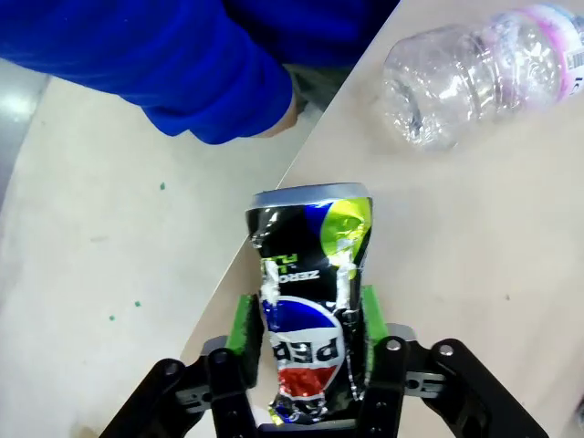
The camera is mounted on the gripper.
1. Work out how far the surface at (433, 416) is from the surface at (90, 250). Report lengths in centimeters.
Approx. 115.0 cm.
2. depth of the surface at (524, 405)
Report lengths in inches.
Approx. 6.8 in.
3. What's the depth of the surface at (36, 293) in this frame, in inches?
Approx. 40.7 in.
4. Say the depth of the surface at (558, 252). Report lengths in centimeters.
Approx. 15.9 cm.
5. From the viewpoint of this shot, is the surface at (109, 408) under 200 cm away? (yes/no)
Yes.
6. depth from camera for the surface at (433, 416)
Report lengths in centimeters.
Approx. 17.2 cm.
